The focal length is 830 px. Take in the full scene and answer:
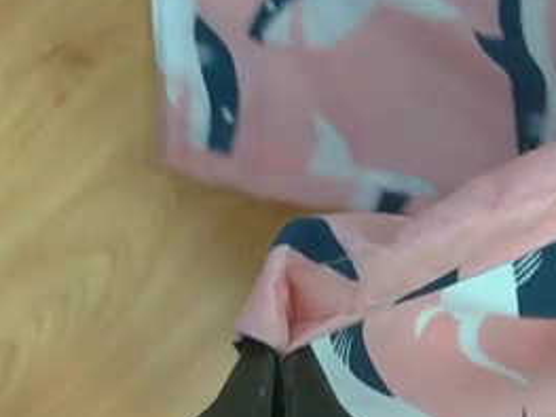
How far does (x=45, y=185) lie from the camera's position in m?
0.407

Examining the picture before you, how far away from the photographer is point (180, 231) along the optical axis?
40.6cm

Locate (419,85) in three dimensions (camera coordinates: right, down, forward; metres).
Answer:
(0.068, -0.059, 0.400)

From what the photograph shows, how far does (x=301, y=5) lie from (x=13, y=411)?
0.804 ft

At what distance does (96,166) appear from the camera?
1.333 ft

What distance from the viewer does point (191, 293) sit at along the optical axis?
40.6cm

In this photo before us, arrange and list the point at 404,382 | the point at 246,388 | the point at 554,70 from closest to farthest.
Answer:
the point at 246,388 → the point at 404,382 → the point at 554,70

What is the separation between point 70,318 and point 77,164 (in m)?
0.076

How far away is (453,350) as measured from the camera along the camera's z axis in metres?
0.322

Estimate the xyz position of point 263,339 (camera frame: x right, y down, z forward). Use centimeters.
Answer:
(-0.2, 2.2, 13.6)

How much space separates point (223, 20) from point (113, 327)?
0.159m

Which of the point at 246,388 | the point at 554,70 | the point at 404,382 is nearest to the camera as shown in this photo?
the point at 246,388

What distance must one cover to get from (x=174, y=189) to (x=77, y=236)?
0.175ft

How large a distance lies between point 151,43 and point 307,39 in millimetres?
76

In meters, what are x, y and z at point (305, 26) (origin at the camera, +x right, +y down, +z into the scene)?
(0.013, -0.087, 0.400)

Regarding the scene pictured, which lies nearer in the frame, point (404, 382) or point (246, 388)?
point (246, 388)

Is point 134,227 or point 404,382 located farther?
point 134,227

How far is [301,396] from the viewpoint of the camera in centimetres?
11.3

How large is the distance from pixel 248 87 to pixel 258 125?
0.062 ft

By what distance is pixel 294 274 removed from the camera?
14.0 cm

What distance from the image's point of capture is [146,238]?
0.406m

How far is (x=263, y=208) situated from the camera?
15.94 inches

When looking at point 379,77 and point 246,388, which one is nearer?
point 246,388
